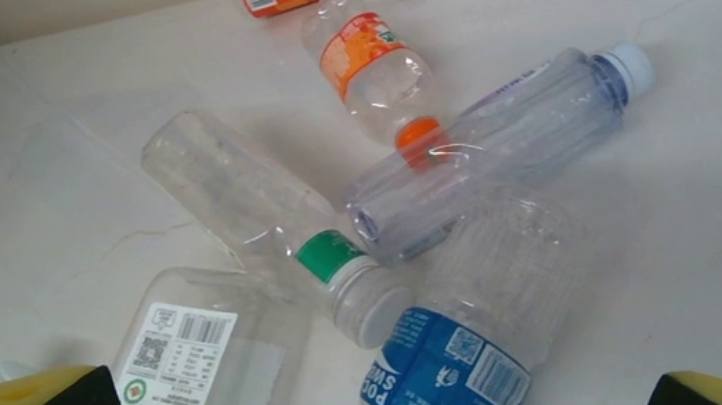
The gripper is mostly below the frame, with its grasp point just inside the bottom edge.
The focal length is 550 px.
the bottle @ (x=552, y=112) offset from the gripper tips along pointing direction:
20.9 centimeters
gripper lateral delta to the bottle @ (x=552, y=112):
right 9.1 centimeters
